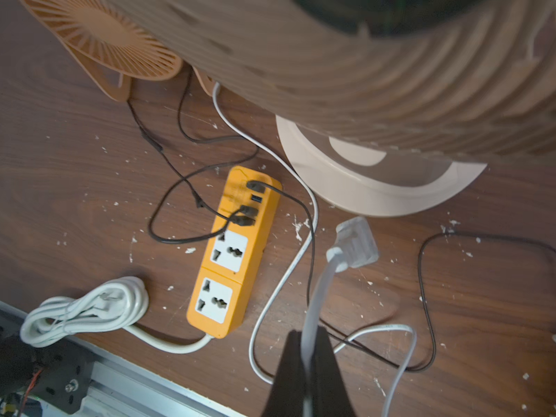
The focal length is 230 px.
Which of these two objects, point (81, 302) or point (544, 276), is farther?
point (81, 302)

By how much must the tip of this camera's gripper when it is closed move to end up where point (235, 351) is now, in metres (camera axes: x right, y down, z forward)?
(-0.055, 0.096, 0.167)

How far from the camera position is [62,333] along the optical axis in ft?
0.977

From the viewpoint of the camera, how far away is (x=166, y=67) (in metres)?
0.276

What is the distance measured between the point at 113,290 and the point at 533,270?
42.3 centimetres

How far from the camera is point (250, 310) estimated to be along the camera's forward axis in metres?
0.260

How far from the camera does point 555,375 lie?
177 millimetres

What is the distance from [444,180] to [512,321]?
13.1cm

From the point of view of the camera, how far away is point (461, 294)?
202mm

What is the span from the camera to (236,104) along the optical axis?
11.18 inches

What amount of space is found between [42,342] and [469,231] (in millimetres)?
497

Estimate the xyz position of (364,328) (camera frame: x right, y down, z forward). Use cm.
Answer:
(8.6, 11.0, 22.4)

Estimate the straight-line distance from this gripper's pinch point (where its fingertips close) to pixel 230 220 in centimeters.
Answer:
13.9

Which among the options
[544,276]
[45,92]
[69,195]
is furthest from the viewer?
[45,92]

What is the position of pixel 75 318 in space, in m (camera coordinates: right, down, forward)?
(-0.245, 0.124, 0.303)

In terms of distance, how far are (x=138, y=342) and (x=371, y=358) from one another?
0.902 feet

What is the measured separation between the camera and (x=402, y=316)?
21.5 centimetres

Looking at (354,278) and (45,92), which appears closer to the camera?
(354,278)

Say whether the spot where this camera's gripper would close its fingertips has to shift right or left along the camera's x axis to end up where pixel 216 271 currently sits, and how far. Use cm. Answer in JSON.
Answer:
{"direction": "left", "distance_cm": 6.8}

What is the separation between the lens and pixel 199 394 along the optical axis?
272 mm

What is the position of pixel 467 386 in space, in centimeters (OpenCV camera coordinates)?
(17.0, 14.9, 19.5)

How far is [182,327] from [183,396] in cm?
7.3

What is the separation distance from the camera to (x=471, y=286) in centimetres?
20.0

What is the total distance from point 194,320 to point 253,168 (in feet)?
0.528

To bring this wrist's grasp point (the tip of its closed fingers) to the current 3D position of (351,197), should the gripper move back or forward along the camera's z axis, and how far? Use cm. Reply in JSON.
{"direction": "forward", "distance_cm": 12.5}

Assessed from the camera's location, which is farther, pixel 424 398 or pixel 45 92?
pixel 45 92

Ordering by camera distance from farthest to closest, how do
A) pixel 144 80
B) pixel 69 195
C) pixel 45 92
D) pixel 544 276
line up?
pixel 45 92, pixel 69 195, pixel 144 80, pixel 544 276
